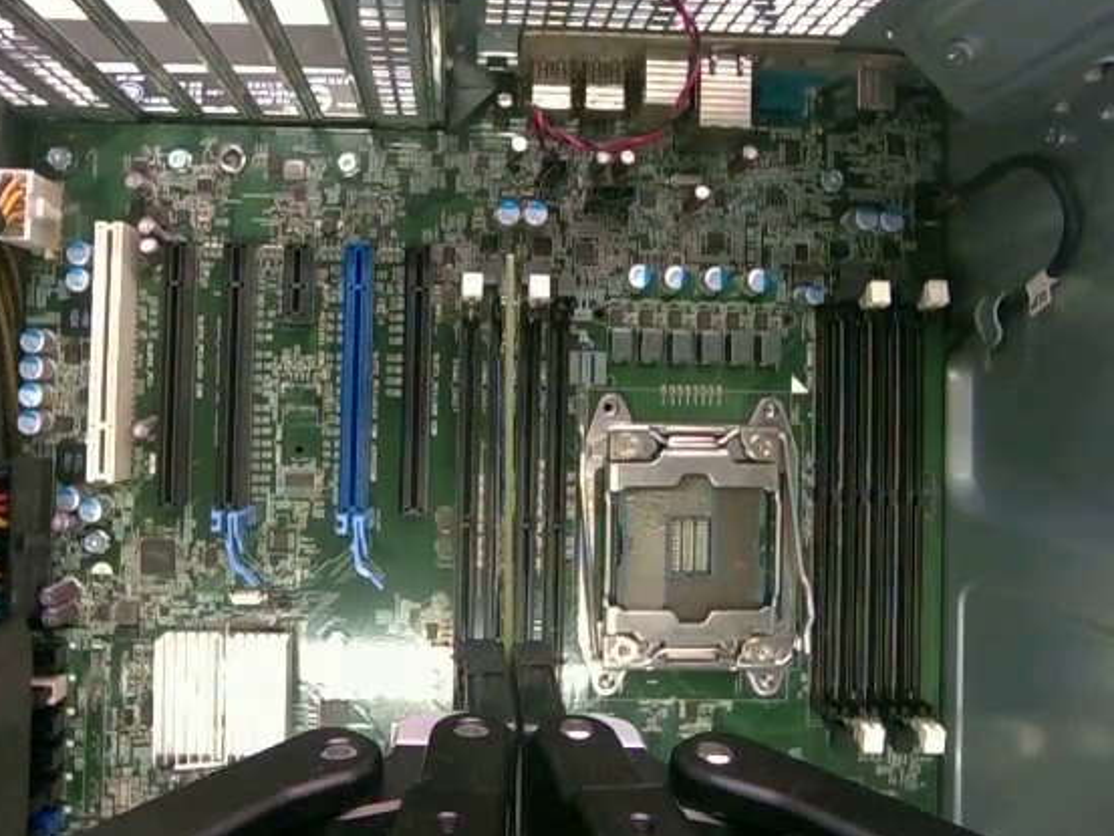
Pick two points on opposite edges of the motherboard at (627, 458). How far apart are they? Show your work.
True size ~ 30.7 cm
Opposite edges: (56, 471), (940, 452)
Size in the image = sqrt((940 - 56)**2 + (471 - 452)**2) = 884 px
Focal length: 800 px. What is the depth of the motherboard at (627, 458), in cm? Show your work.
Depth = focal length * true size / size in the image = 800 * 30.7 / 884 = 27.8 cm
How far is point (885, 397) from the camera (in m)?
0.275
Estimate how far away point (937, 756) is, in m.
0.276
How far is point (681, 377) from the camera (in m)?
0.277
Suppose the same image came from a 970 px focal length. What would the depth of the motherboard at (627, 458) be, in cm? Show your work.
Depth = focal length * true size / size in the image = 970 * 30.7 / 884 = 33.7 cm
